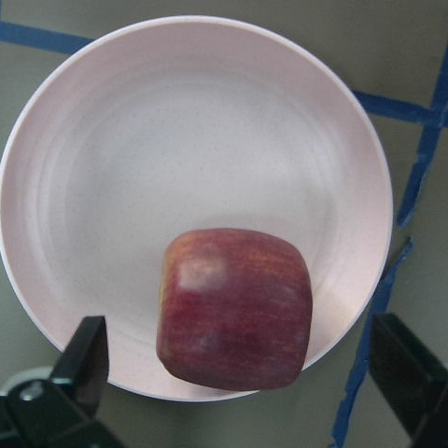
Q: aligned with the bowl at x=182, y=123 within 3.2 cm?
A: No
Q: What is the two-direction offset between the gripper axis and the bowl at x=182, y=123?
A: Shift 1.0 in left and 2.9 in up.
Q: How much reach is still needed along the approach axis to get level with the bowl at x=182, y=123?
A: Around 3.4 in forward.
